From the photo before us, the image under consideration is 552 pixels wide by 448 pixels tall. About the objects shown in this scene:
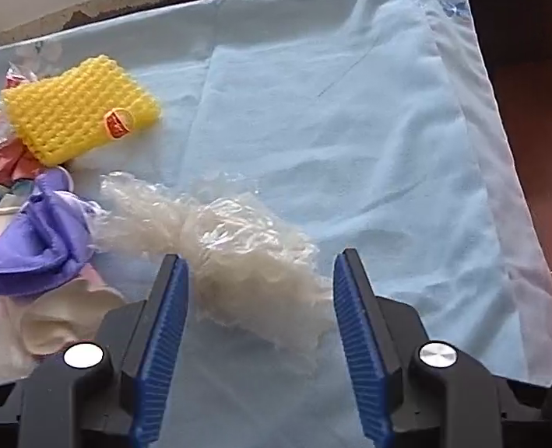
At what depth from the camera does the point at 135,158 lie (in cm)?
24.9

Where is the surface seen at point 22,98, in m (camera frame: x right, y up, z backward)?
(-0.133, 0.062, -0.220)

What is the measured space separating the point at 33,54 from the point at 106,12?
1288 mm

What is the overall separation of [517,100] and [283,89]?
0.785 metres

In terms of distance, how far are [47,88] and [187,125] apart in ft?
0.266

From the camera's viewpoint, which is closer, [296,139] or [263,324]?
[263,324]

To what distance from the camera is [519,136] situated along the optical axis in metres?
0.805

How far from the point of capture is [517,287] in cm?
15.2

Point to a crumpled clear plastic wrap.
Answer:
(235,245)

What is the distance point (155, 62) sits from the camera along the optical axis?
11.75 inches

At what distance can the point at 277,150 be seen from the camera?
9.12 inches

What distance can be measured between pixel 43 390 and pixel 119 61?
28.3cm

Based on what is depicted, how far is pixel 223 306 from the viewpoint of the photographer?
0.161 m

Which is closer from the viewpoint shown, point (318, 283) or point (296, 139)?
point (318, 283)

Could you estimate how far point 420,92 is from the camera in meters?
0.223

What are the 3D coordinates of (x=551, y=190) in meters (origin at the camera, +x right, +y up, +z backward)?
(0.470, 0.039, -0.722)

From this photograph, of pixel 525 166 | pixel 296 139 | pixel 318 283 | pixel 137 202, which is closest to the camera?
pixel 318 283

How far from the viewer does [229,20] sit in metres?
0.296
